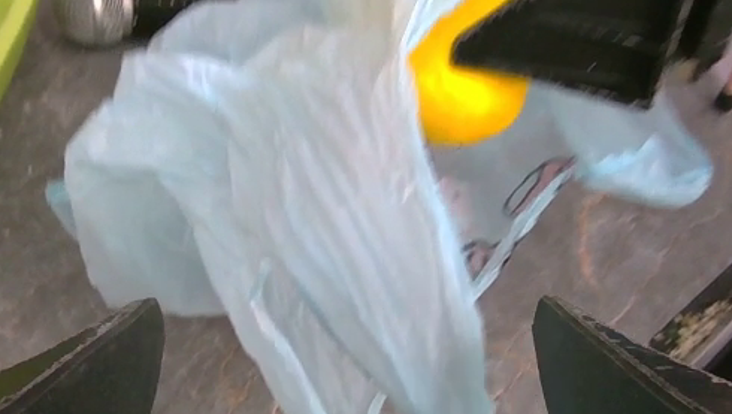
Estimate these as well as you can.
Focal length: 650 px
Question: Determine whether the spot at pixel <643, 96> or the spot at pixel <638, 396> is closer to the camera.
Answer: The spot at pixel <638, 396>.

Question: Out of the spot at pixel <81, 236> and the spot at pixel <729, 402>, which is closer in?
Answer: The spot at pixel <729, 402>.

Question: how far the spot at pixel <425, 62> from the spot at pixel <583, 81>
Measure in cm. Round it.
Answer: 6cm.

Question: Tell me the depth offset from the spot at pixel <583, 81> to the spot at pixel <492, 365>. Measure in cm. Round it.
Answer: 19cm.

Question: In three-dimensional space, how far apart are the spot at pixel <729, 402> and the spot at pixel <492, 365>, in cm? Round it.
Answer: 38cm.

Question: distance camera the spot at pixel <425, 62>
Measure in cm. Round it.
Answer: 27cm.

